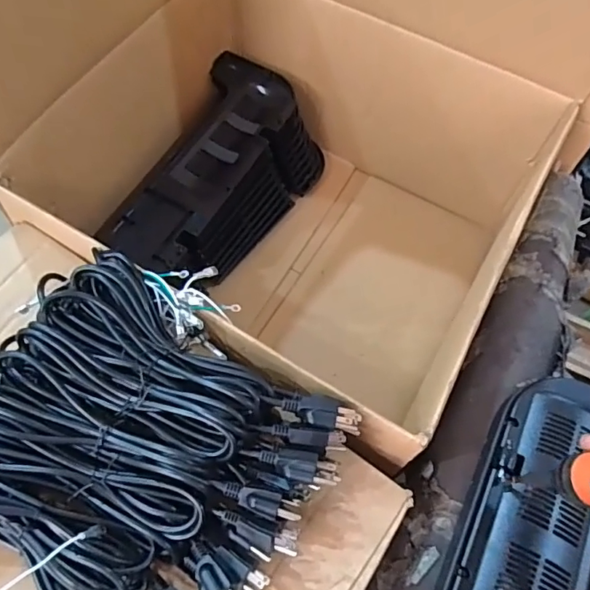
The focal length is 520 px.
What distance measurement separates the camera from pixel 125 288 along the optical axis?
50.6cm

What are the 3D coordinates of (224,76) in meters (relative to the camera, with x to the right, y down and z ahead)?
(-0.122, -0.373, 0.915)

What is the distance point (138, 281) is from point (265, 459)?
0.219 m

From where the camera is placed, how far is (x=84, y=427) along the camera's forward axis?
461 millimetres

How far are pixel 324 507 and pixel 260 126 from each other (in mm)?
615

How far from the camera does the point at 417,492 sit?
55.2cm

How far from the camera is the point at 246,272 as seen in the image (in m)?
0.876

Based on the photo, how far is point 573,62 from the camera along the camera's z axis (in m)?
0.692

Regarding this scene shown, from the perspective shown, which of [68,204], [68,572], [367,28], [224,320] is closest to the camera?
[68,572]

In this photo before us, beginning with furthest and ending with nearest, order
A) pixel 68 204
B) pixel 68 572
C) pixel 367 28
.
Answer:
pixel 367 28, pixel 68 204, pixel 68 572

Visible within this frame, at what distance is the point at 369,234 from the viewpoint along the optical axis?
3.099 feet

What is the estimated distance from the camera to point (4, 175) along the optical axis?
0.611 m

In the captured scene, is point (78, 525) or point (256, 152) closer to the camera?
point (78, 525)

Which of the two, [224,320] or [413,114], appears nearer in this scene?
[224,320]

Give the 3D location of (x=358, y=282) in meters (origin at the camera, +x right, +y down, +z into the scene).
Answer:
(0.108, -0.020, 0.896)

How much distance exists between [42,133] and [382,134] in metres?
0.546

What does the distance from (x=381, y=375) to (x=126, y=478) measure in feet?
1.430

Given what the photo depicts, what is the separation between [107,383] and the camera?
18.66 inches

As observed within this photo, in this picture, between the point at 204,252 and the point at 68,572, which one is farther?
the point at 204,252

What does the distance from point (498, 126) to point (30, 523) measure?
0.797 meters

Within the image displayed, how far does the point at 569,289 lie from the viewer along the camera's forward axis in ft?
2.360

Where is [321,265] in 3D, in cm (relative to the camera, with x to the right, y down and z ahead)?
(4.5, -5.1, 91.1)

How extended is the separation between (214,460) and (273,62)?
27.94 inches
